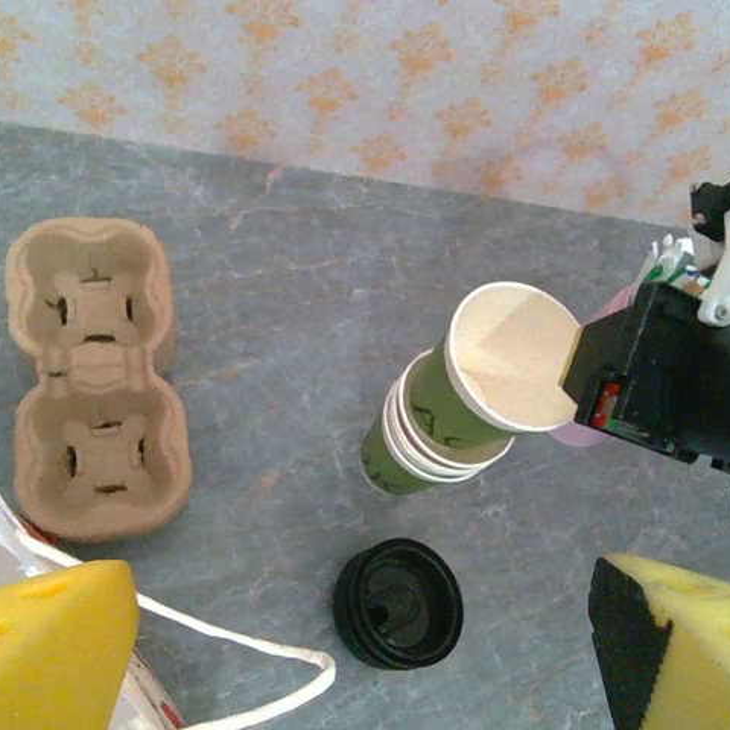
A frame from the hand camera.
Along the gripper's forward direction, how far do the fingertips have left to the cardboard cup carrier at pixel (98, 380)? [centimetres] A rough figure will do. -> Approx. 28 cm
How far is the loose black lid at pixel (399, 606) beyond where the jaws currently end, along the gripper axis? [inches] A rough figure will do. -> Approx. 10 in
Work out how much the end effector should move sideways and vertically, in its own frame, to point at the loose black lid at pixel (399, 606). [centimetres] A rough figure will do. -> 3 cm to the right; 29 cm down
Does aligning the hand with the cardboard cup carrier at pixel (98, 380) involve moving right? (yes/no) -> No
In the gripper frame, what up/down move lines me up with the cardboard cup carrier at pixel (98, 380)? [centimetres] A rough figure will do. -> 11 cm down
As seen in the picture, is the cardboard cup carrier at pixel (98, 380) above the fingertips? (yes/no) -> Yes
